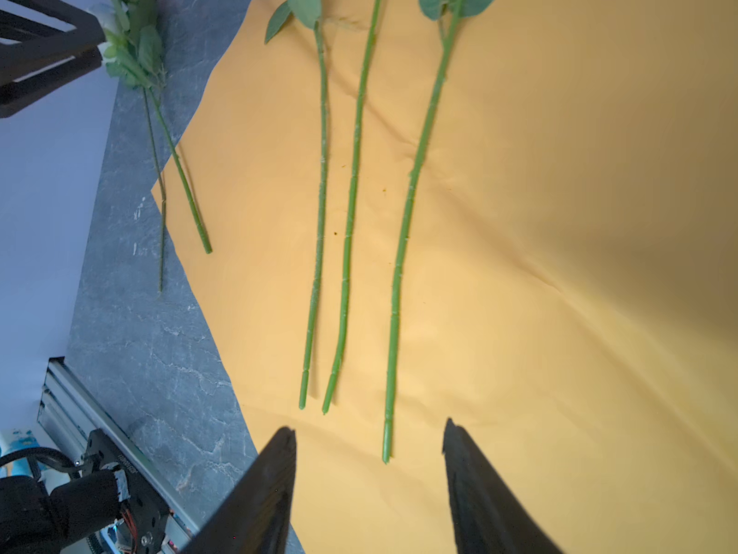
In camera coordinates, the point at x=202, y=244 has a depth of 0.373 m.
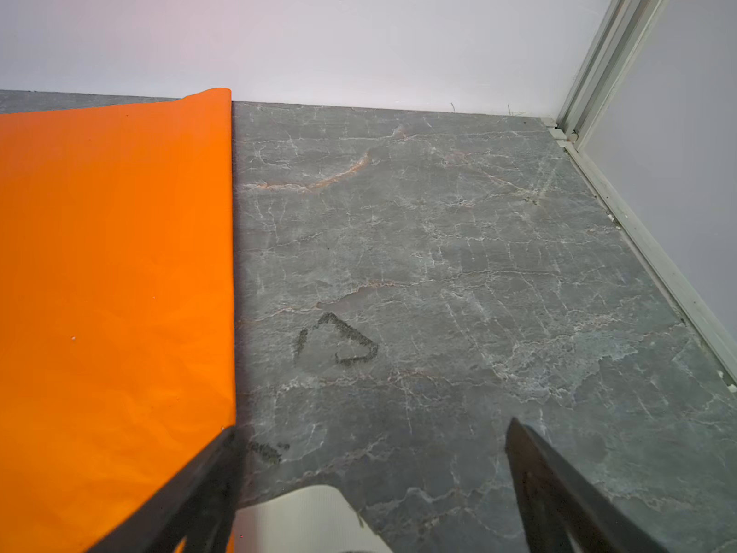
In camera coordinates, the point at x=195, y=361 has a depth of 0.179 m.
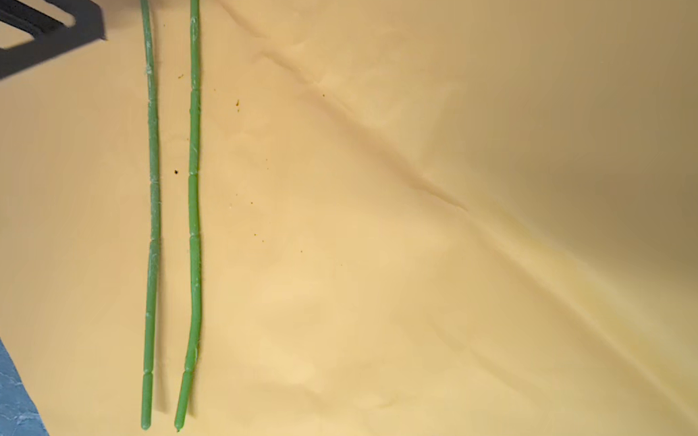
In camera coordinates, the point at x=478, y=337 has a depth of 0.216 m.
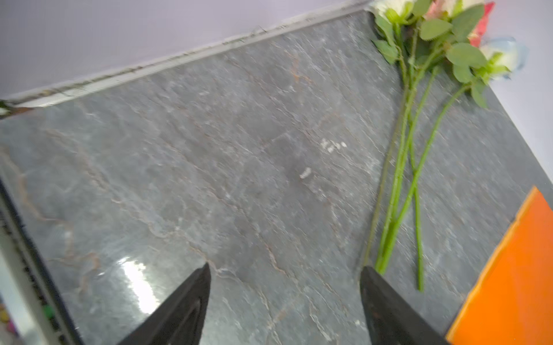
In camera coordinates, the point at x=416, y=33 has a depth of 0.318 m.
